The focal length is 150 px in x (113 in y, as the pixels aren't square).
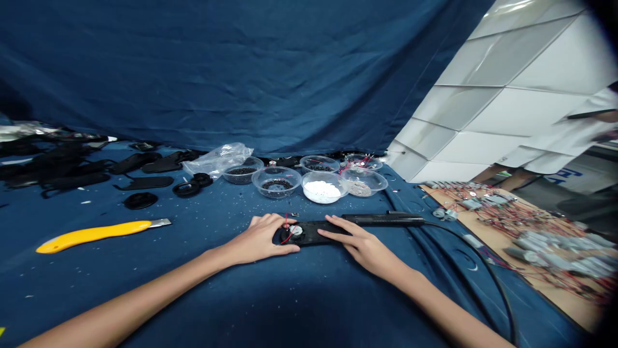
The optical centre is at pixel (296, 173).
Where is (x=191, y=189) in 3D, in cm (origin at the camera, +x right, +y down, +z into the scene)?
(-29.0, 6.0, 41.9)

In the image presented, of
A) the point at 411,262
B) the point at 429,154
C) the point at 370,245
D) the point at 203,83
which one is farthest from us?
the point at 429,154

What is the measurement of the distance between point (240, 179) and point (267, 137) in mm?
218

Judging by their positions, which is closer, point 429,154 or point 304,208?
point 304,208

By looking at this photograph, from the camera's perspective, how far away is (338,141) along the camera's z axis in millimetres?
581

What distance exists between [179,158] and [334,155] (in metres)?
0.61

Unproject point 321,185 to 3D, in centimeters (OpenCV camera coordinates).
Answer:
(7.9, 4.9, 47.9)

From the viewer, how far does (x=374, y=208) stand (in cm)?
43.4

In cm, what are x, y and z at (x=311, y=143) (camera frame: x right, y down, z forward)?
(5.3, -14.5, 55.3)

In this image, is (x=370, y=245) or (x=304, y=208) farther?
(x=304, y=208)

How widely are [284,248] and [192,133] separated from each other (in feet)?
1.90

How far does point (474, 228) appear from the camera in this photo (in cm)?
40.7

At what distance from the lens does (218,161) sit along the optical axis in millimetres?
509

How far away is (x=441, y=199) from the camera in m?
0.50

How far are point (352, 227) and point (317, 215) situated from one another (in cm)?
10.9

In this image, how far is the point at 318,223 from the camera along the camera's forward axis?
33.7cm

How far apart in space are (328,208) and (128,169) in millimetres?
627

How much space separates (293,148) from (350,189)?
27.0cm

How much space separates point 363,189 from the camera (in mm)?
487

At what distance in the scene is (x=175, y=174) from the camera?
19.22 inches

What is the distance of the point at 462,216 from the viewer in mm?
441

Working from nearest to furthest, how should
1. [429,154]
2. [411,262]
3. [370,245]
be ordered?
[370,245] → [411,262] → [429,154]
